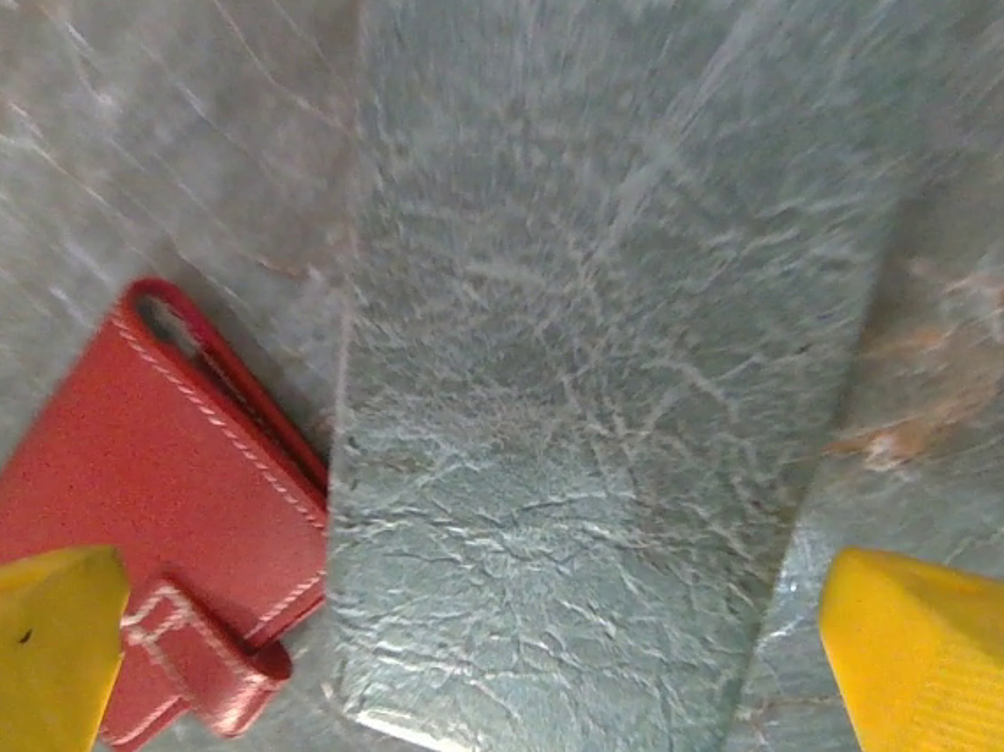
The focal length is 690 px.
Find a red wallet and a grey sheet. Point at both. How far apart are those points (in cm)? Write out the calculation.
Red wallet: pixel (150, 471), depth: about 15.0 cm
Grey sheet: pixel (590, 435), depth: about 9.4 cm
Gap across the image: about 8.9 cm
Depth gap = 15.0 - 9.4 = 5.6 cm
Total distance = sqrt(gap across the image^2 + depth gap^2) = sqrt(8.9^2 + 5.6^2) = 10.5 cm
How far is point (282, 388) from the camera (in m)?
0.147
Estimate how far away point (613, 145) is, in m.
0.083
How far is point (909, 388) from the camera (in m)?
0.106
